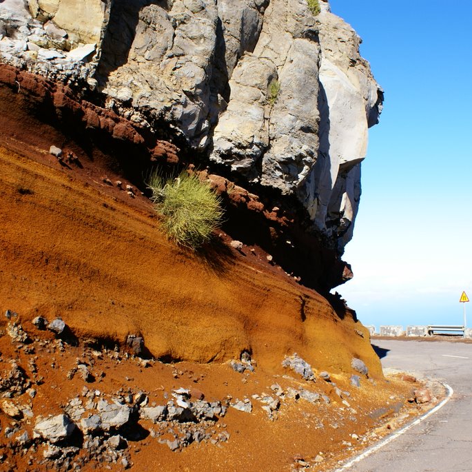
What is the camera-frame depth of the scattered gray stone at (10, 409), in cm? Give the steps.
Edges: (1, 402), (21, 417)
Physical size across the view ≈ 26.9 cm
Apparent size = √((21 − 1)² + (417 − 402)²) = 25 px
Focal length ≈ 450 px
Distance from the camera = focal length × physical size ÷ apparent size = 450 × 26.9 ÷ 25 = 484.2 cm
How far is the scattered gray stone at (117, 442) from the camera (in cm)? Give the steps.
Edges: (105, 442), (126, 442)
Physical size across the view ≈ 24.9 cm
Apparent size = 126 − 105 = 21 px
Distance from the camera = focal length × physical size ÷ apparent size = 450 × 24.9 ÷ 21 = 533.6 cm
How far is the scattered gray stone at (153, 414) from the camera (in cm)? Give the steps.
Edges: (140, 415), (166, 413)
Physical size across the view ≈ 36.0 cm
Apparent size = √((166 − 140)² + (415 − 413)²) = 26 px
Distance from the camera = focal length × physical size ÷ apparent size = 450 × 36.0 ÷ 26 = 623.1 cm
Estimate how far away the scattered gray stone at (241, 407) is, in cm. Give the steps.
Edges: (231, 404), (252, 408)
Physical size across the view ≈ 35.6 cm
Apparent size = √((252 − 231)² + (408 − 404)²) = 21 px
Distance from the camera = focal length × physical size ÷ apparent size = 450 × 35.6 ÷ 21 = 762.9 cm
